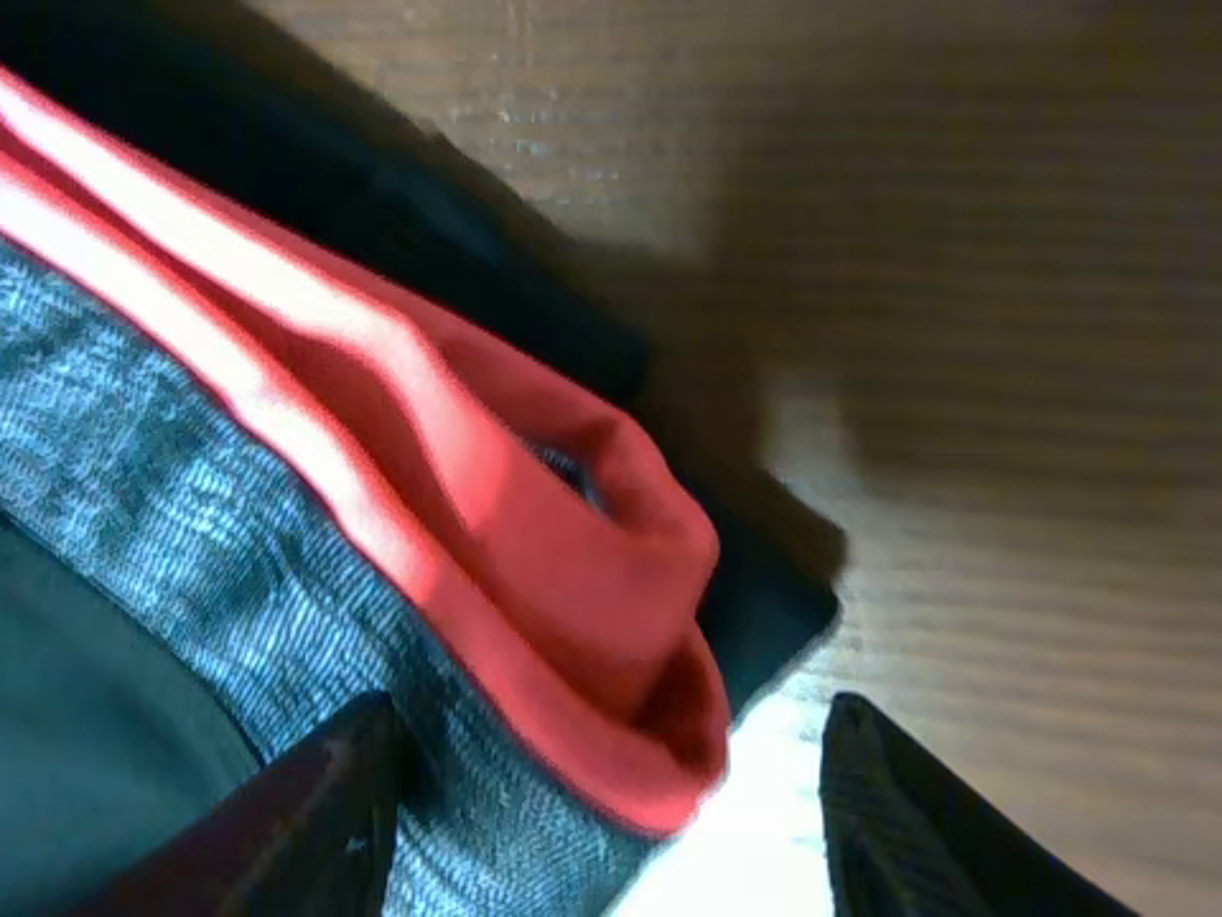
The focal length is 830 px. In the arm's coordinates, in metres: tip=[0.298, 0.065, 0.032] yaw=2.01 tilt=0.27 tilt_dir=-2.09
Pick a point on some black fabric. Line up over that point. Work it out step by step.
Black fabric: at (26, 747)
Going straight down, the gripper lands at: (609, 758)
Offset right in the picture: about -0.093 m
Offset up in the picture: about -0.016 m
Picture right, in the arm's axes = (cos(yaw), sin(yaw)) = (cos(2.01), sin(2.01)) = (-0.425, 0.905)
Picture up, in the arm's axes = (-sin(yaw), cos(yaw)) = (-0.905, -0.425)
Move = offset right * picture right + offset up * picture up = -0.093 * (-0.425, 0.905) + (-0.016) * (-0.905, -0.425) = (0.054, -0.077) m
Goal = tip + move = (0.298, 0.065) + (0.054, -0.077) = (0.352, -0.012) m
Distance to move = sqrt(0.054^2 + (-0.077)^2) = 0.094 m
Already lined up (within 0.02 m)? 0.094 >= 0.02, so no
